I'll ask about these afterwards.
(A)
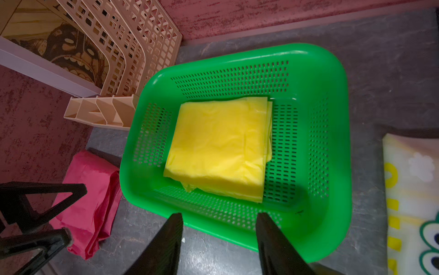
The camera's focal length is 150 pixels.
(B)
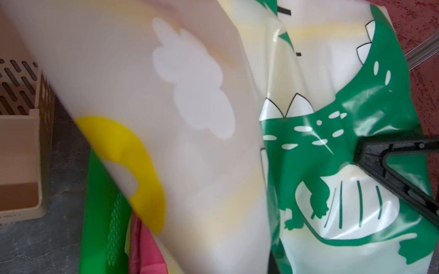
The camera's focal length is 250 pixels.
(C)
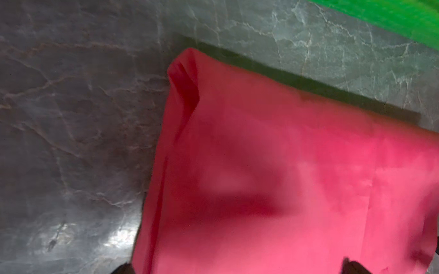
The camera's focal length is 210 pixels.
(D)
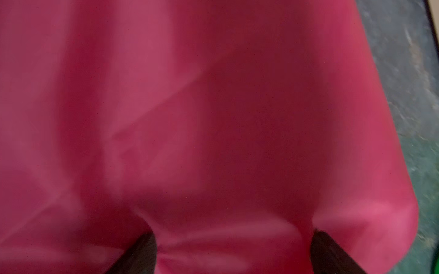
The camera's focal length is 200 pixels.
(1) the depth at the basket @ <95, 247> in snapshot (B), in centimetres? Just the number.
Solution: 21.0
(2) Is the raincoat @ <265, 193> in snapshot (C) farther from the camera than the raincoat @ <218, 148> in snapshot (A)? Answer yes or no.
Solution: No
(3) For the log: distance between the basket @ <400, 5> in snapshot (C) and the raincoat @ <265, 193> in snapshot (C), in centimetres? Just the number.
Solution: 12.9
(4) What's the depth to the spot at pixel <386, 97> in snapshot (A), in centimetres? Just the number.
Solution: 24.4
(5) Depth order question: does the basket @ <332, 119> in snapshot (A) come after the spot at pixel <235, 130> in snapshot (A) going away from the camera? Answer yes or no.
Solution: No
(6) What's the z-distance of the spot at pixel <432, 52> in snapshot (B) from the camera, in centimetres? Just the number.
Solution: 62.8
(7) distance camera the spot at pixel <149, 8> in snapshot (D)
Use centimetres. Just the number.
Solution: 8.4
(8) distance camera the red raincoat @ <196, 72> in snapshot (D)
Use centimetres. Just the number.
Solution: 9.4
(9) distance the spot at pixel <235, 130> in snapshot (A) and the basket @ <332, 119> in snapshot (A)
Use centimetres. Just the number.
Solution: 16.0
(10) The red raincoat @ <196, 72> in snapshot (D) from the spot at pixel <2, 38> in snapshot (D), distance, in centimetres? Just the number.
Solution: 6.8
